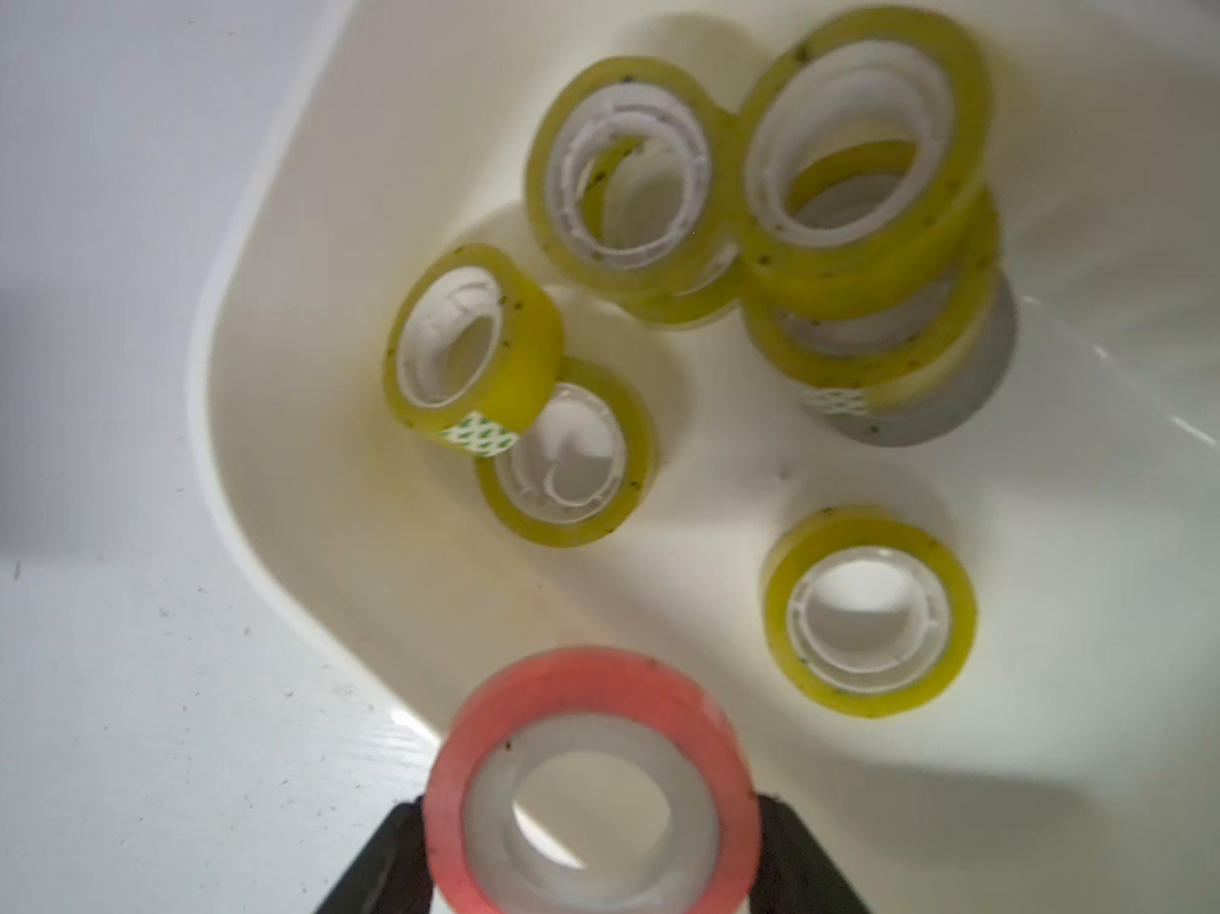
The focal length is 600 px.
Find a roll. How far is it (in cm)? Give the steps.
Position in the image: (609, 702)
Edge pixels: (425, 828), (755, 793)
Span in pixels = sqrt((755 - 425)^2 + (828 - 793)^2) = 332 px
Physical span: about 4.8 cm
Distance = focal length * physical span / span in pixels = 600 * 4.8 / 332 = 8.7 cm
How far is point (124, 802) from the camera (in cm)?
23.7
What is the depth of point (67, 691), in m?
0.237
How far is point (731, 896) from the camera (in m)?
0.086
